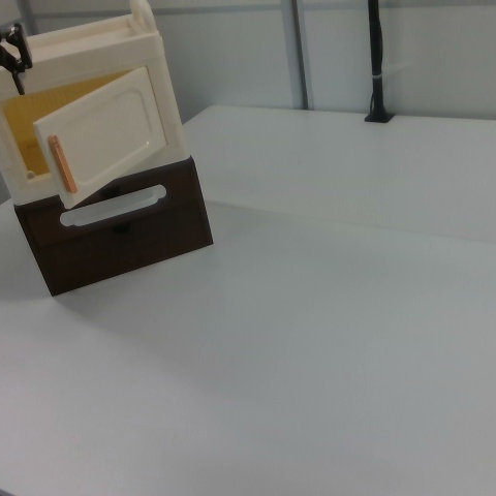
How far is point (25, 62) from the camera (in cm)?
91.9
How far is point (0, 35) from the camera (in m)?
0.884
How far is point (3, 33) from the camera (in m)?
0.885
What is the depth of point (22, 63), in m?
0.919
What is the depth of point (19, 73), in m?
0.930
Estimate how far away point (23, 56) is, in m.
0.911
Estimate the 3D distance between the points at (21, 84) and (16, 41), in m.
0.076
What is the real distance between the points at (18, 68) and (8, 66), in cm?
1.3
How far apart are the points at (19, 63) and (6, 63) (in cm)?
2.0
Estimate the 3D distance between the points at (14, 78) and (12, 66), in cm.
2.1
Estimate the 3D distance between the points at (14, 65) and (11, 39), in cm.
4.0
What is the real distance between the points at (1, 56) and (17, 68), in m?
0.026
